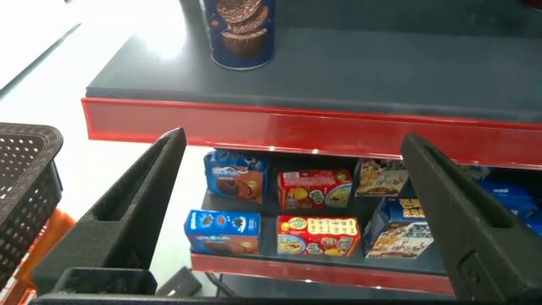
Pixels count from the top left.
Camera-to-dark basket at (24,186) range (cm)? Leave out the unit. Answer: 23.9
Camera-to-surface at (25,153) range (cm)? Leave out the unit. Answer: 28.3
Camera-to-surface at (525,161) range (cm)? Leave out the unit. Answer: 22.2
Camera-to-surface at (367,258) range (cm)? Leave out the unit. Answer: 48.2
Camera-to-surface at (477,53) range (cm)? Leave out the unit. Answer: 26.7
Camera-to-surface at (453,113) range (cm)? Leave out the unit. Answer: 21.4
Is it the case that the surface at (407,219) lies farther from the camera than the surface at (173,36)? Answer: yes
